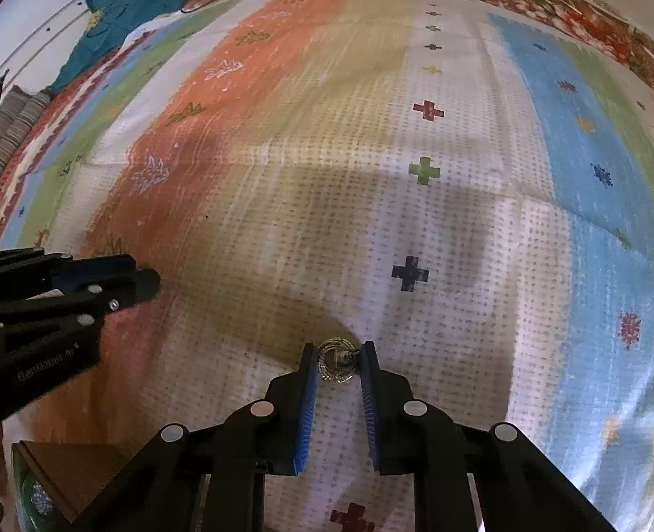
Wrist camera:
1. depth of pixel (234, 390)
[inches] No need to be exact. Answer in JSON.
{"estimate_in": 5}
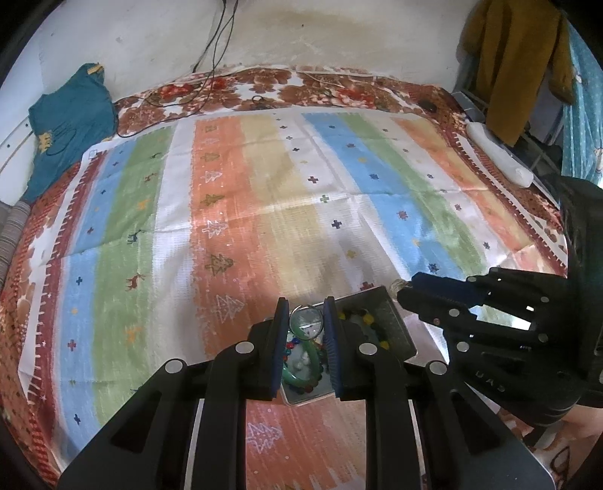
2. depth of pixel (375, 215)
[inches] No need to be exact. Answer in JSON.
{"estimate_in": 16}
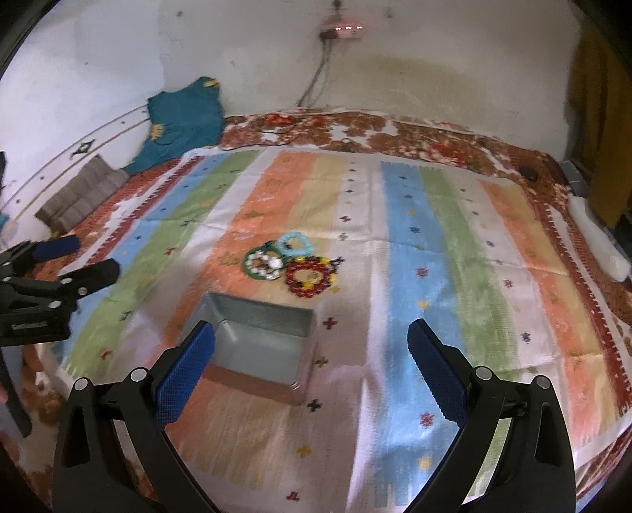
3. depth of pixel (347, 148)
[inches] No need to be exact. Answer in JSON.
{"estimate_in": 30}
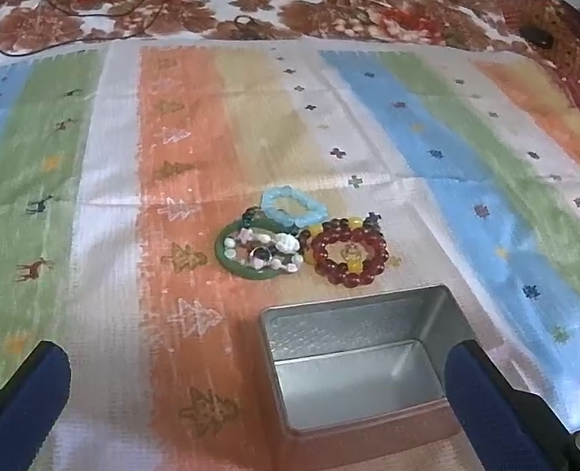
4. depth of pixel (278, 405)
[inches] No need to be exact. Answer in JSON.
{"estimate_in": 10}
